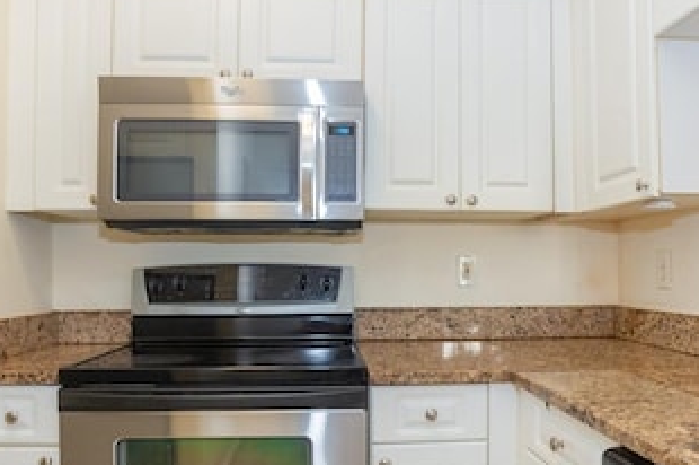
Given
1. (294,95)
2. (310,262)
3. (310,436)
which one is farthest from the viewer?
(310,262)

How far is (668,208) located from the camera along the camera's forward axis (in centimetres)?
174

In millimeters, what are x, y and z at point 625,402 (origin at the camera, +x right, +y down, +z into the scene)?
(527, 326, 1094)

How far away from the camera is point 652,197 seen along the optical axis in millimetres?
1507

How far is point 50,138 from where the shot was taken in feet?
6.17

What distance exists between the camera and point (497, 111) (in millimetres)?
1945

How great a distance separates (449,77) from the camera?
1943 millimetres

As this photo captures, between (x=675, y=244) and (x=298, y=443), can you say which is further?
(x=675, y=244)

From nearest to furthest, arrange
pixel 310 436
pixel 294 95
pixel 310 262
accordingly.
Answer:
1. pixel 310 436
2. pixel 294 95
3. pixel 310 262

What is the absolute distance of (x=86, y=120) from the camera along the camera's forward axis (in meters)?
1.89

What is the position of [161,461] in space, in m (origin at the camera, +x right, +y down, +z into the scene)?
(-0.47, 0.58, 1.46)

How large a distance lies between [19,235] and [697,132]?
6.52ft

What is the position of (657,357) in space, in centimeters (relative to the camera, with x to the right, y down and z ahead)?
(90, 37, 169)

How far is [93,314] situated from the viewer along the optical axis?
2.10 m

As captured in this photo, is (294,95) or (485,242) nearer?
(294,95)

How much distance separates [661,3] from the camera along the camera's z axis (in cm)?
146

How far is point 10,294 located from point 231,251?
69cm

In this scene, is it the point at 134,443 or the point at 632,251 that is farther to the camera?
the point at 632,251

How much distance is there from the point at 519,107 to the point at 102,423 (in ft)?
5.04

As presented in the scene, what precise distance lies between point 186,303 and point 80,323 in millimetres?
403

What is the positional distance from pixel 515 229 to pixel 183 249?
122cm

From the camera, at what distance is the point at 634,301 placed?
210cm

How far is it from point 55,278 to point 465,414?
1503 mm
